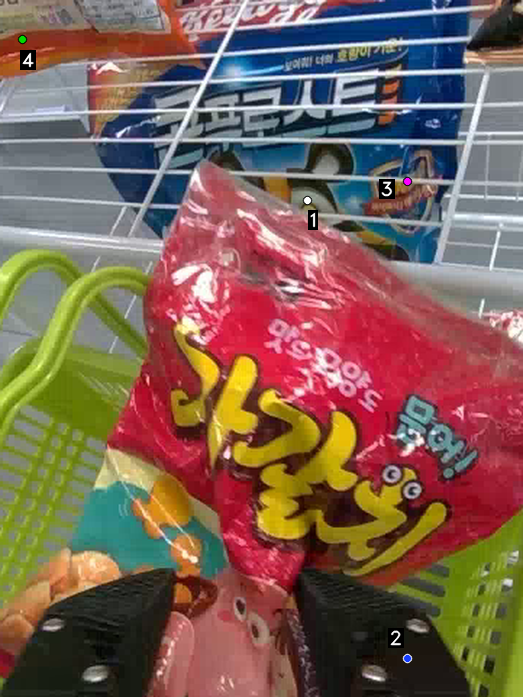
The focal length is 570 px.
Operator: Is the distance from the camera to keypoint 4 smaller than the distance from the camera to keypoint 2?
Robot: no
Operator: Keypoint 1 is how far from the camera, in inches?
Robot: 16.8 inches
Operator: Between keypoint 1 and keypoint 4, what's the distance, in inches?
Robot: 8.8 inches
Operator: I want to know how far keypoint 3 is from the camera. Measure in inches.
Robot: 15.5 inches
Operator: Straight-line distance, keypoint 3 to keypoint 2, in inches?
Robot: 13.0 inches
